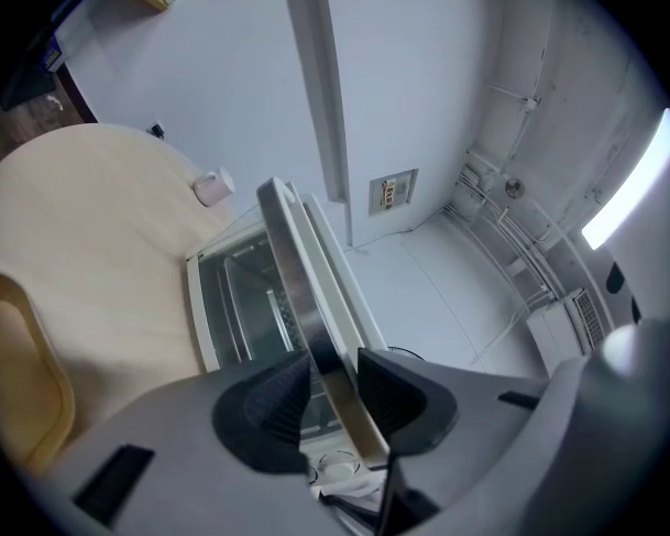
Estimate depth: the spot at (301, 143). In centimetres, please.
About 96.6cm.

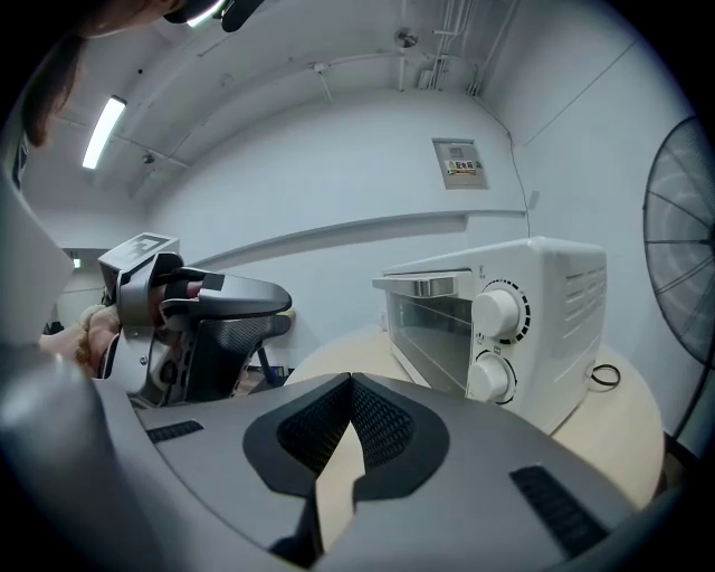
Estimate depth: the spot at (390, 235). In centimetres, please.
About 140.7cm.

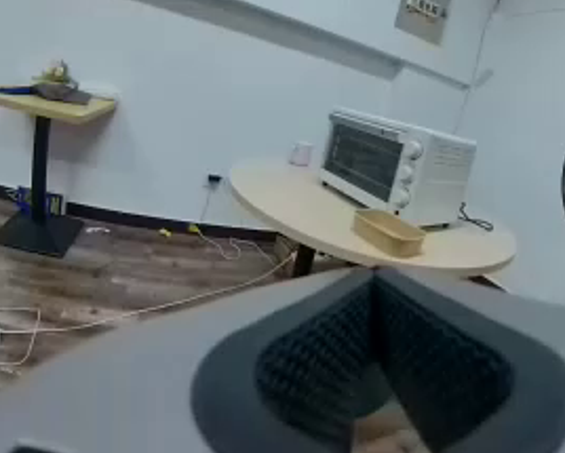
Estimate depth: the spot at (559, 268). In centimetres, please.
About 144.9cm.

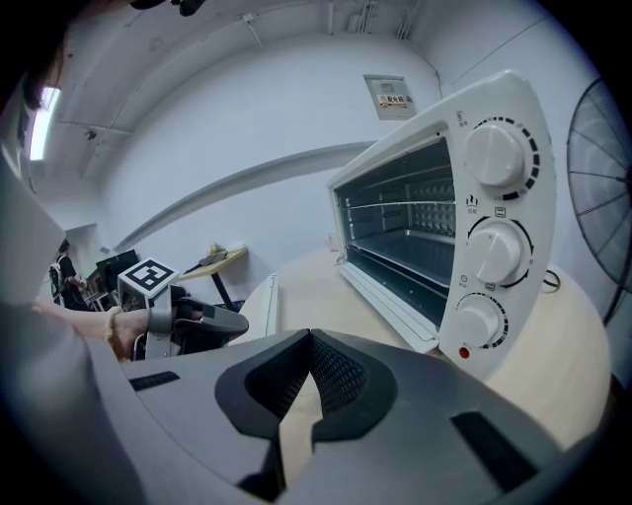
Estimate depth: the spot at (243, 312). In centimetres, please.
About 34.0cm.

